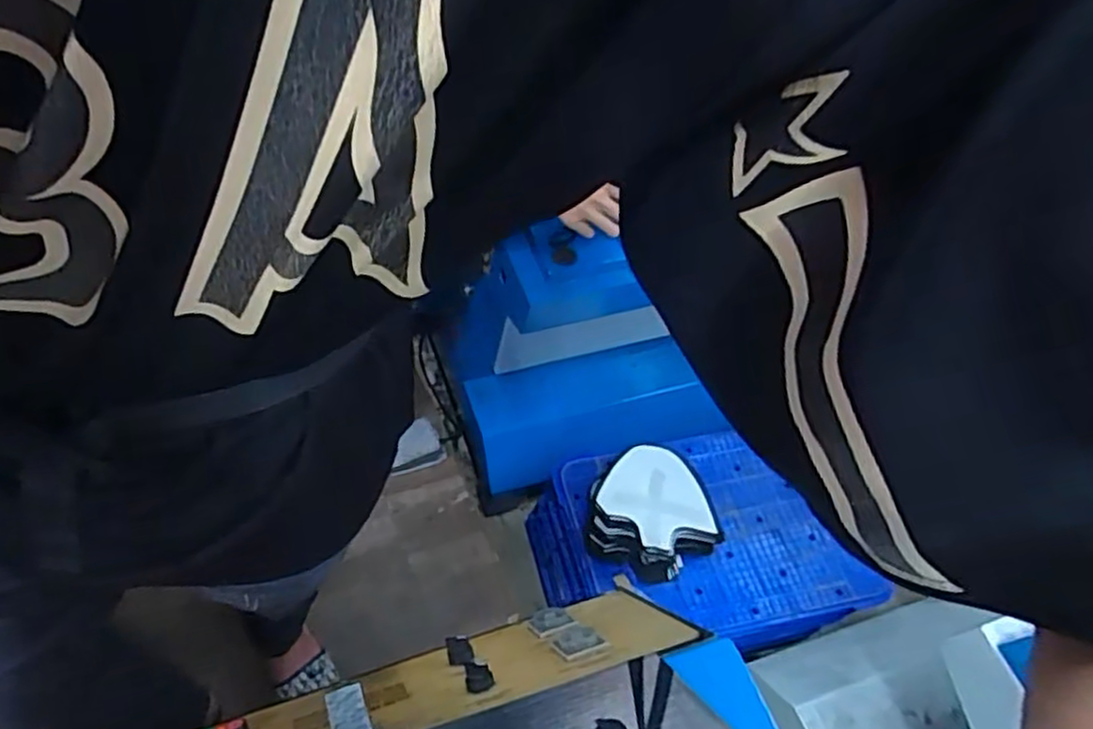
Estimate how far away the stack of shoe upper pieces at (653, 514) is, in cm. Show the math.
Endpoints: (603, 472), (678, 576)
Physical size ≈ 24.8 cm
Size in the image = √((678 − 603)² + (576 − 472)²) = 128 px
Focal length ≈ 740 px
Depth = focal length × physical size ÷ size in the image = 740 × 24.8 ÷ 128 = 143.4 cm
